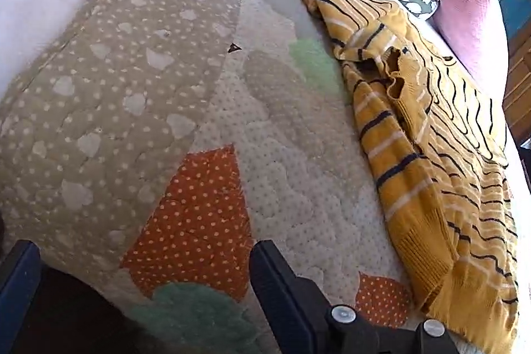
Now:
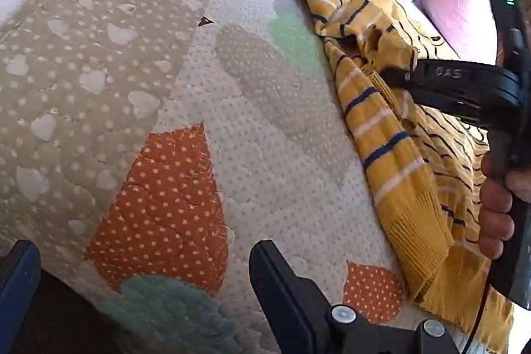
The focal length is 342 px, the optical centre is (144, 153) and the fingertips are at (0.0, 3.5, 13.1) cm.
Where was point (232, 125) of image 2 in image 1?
[259, 146]
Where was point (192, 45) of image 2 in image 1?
[223, 71]
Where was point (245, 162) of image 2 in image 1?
[271, 181]
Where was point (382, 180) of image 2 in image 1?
[393, 198]
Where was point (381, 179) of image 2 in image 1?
[392, 197]
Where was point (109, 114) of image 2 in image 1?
[149, 134]
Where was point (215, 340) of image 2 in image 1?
[238, 344]
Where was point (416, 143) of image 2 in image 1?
[425, 164]
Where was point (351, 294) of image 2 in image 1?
[362, 303]
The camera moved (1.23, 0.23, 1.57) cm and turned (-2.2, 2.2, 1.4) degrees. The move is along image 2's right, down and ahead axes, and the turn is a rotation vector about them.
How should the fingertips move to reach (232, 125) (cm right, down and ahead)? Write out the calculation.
Match in image 1: (259, 146)
Lens distortion: too large to triangulate
Depth by eye ≈ 17.3 cm
Right of the camera = (x - centre x) * depth / focal length = (232 - 144) * 17.3 / 342 = 4.5 cm
Down from the camera = (y - centre y) * depth / focal length = (125 - 153) * 17.3 / 342 = -1.4 cm
Offset = (right, down, depth) - fingertips = (4.5, -1.4, 17.3) - (0.0, 3.5, 13.1) = (4.5, -4.9, 4.2) cm
Would closing now pinch that exact spot? no
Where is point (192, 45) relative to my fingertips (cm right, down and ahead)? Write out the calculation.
Match in image 1: (223, 71)
Lens distortion: too large to triangulate
Depth by eye ≈ 19.1 cm
Right of the camera ≈ 2.8 cm
Down from the camera ≈ -6.3 cm
Offset = (right, down, depth) - fingertips = (2.8, -6.3, 19.1) - (0.0, 3.5, 13.1) = (2.8, -9.8, 6.0) cm
Would closing now pinch that exact spot? no
